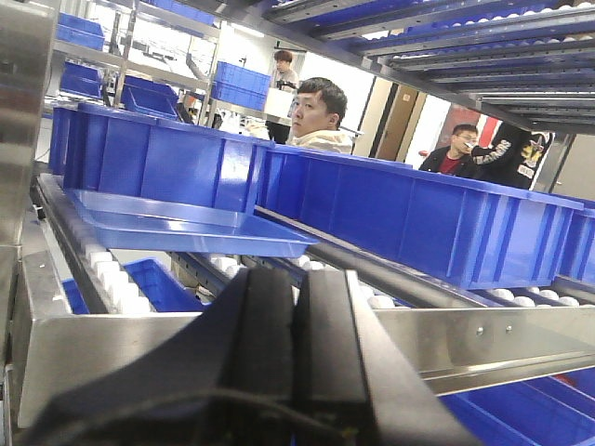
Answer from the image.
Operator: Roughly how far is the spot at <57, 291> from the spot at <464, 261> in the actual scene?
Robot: 58.4 centimeters
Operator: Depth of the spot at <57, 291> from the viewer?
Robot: 30.8 centimeters
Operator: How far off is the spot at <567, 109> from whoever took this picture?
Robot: 137.2 centimeters
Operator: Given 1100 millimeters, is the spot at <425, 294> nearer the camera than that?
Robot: yes
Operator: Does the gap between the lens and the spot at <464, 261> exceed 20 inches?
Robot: yes
